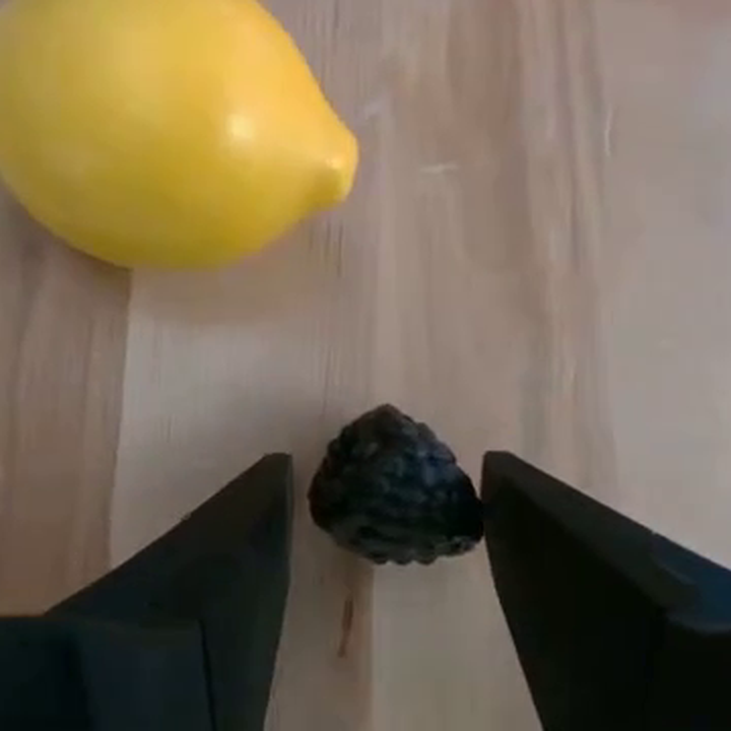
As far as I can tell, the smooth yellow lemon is 0.085 m from the camera.
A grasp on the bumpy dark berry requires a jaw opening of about 0.026 m.
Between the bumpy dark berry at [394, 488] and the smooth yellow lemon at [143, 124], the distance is 0.061 m.
